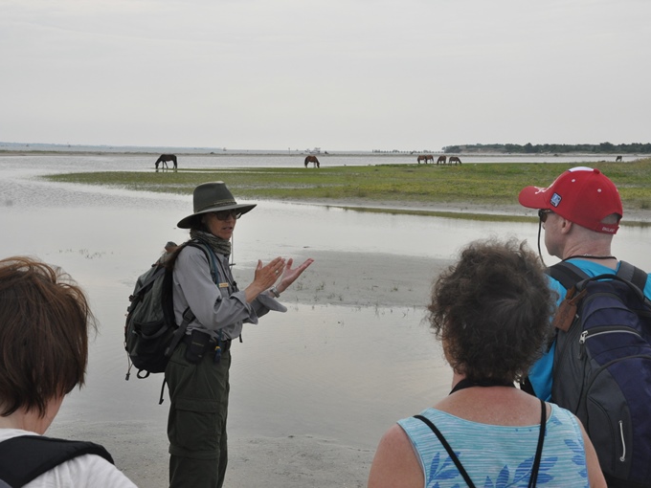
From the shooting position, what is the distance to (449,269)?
2294 mm

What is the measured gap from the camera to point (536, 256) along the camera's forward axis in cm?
234

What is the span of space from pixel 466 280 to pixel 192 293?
88.6 inches

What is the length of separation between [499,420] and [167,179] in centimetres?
4329

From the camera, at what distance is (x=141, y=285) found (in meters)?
4.31

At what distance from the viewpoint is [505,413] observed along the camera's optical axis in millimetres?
2033

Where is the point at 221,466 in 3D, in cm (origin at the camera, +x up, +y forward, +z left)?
(-133, 440, 62)

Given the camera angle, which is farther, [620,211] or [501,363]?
[620,211]

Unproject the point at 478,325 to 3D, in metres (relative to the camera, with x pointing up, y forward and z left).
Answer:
(-0.23, 2.11, -0.44)

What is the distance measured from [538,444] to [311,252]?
13987mm

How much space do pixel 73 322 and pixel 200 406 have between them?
2.38 metres

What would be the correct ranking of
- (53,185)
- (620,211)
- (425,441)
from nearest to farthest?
(425,441) → (620,211) → (53,185)

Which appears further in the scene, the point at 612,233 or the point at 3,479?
the point at 612,233

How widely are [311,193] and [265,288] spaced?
29646mm

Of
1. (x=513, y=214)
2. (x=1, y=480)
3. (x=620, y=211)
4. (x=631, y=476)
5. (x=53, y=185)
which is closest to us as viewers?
(x=1, y=480)

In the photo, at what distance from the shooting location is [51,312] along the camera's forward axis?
174cm

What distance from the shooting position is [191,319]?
4.16 meters

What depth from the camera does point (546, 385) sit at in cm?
293

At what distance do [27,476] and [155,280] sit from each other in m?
2.84

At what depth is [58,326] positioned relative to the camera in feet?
5.72

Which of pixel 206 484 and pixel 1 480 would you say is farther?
pixel 206 484

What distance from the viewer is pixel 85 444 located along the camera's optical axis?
5.21 feet

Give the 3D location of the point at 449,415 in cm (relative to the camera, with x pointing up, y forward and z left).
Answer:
(-47, 201, -34)
